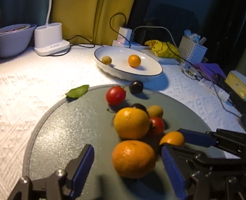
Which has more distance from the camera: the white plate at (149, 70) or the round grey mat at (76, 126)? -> the white plate
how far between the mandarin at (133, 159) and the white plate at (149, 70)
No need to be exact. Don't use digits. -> twenty-nine centimetres
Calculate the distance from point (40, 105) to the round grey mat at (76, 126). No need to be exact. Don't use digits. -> seven centimetres
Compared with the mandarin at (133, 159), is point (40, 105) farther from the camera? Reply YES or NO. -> YES
